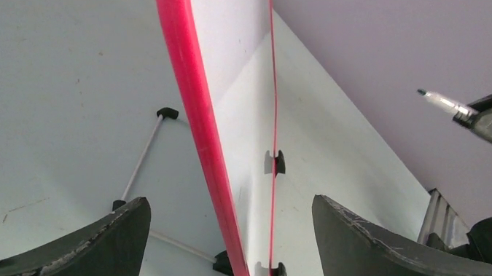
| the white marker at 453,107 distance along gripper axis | 108 mm |
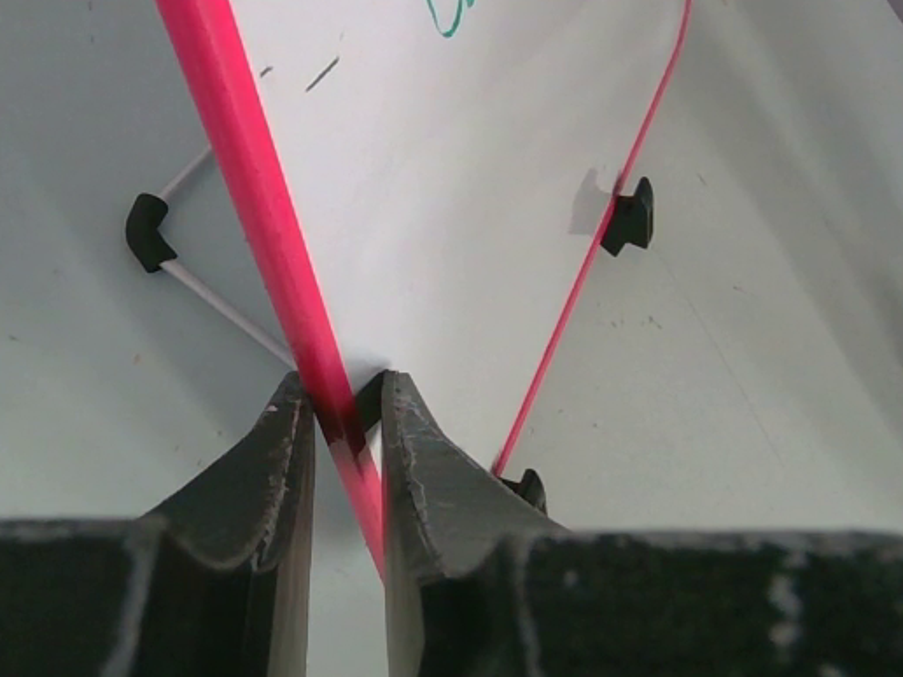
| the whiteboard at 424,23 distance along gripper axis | 35 mm |
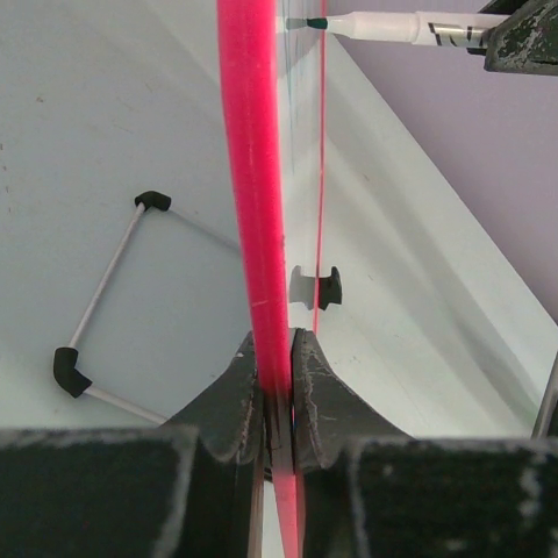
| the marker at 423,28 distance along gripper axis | 81 mm |
